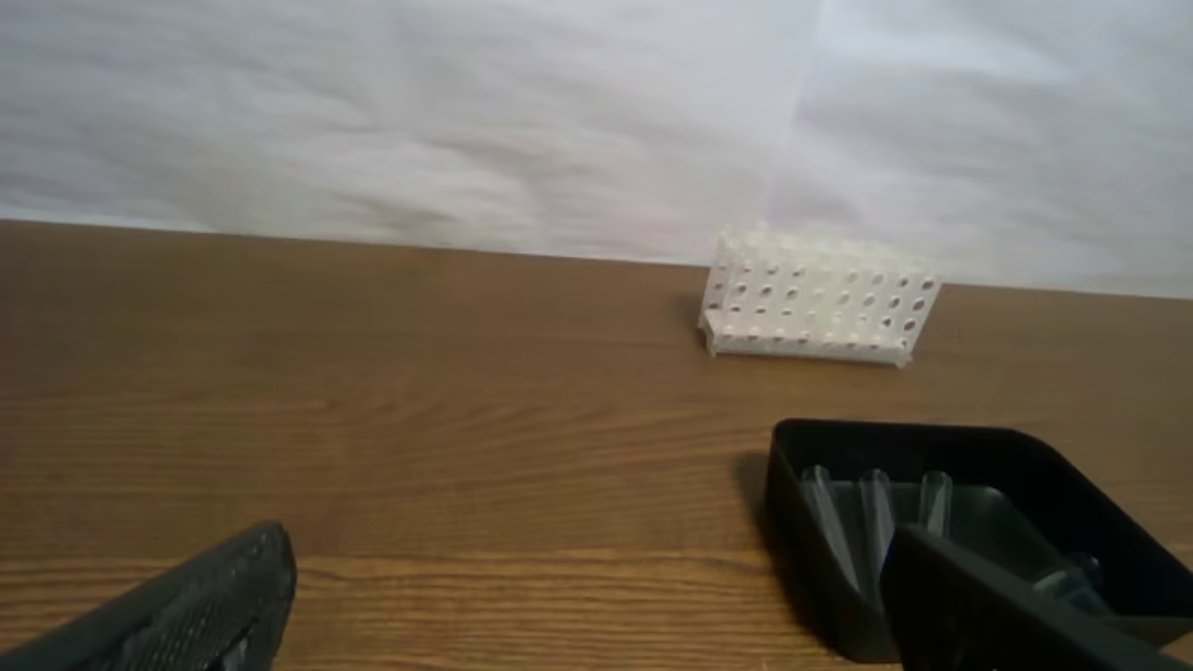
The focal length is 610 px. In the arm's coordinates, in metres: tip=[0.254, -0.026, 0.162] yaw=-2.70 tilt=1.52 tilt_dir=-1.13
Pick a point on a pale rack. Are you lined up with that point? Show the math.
Pale rack: at (826, 299)
Going straight down, the gripper lands: below the picture
Error right in the picture ≈ 0.197 m
Error up in the picture ≈ 0.379 m
Picture right, in the arm's axes = (cos(yaw), sin(yaw)) = (cos(-2.70), sin(-2.70)) = (-0.904, -0.427)
Picture up, in the arm's axes = (-sin(yaw), cos(yaw)) = (0.427, -0.904)
Move = error right * picture right + error up * picture up = 0.197 * (-0.904, -0.427) + 0.379 * (0.427, -0.904) = (-0.016, -0.427) m
New position = tip + move = (0.254, -0.026) + (-0.016, -0.427) = (0.238, -0.453) m
Distance to move = sqrt((-0.016)^2 + (-0.427)^2) = 0.427 m
Lined up (within 0.02 m)? 0.427 >= 0.02, so no
